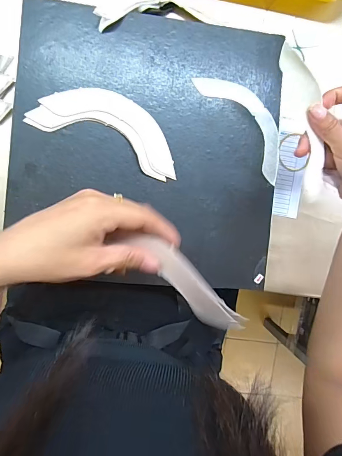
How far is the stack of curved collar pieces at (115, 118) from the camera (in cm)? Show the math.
Edges: (25, 113), (176, 178)
Physical size ≈ 18.4 cm
Size in the image = √((176 − 25)² + (178 − 113)²) = 164 px
Focal length ≈ 320 px
Depth = focal length × physical size ÷ size in the image = 320 × 18.4 ÷ 164 = 35.9 cm
